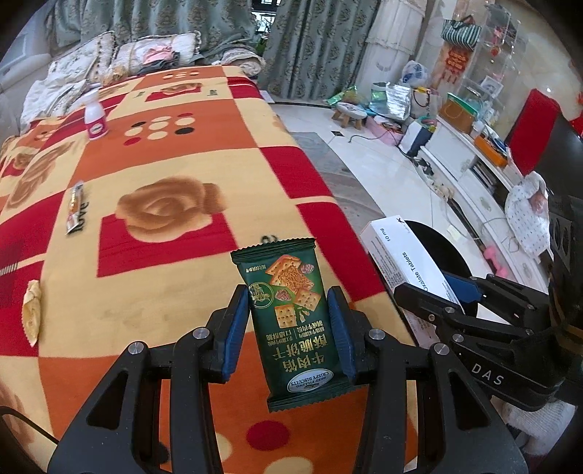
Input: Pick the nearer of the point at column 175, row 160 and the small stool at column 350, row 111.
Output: The point at column 175, row 160.
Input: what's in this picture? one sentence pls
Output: A black robot gripper holds a dark green snack packet over a table with a red, orange and cream patterned cover, while another black gripper on the right holds a white box.
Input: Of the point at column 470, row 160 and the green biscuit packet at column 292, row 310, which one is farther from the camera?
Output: The point at column 470, row 160.
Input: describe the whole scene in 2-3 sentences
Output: Two black robotic grippers are working at a long table covered in a red, orange and cream checked cloth with rose and dot patterns, one holding a green snack packet and the other a white box. A white bottle, a small clear item and a yellowish object sit further along the table. Behind it are grey curtains, a sofa with patterned covers, a pale tiled floor and cluttered white furniture on the right.
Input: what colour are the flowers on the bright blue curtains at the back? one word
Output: Grey
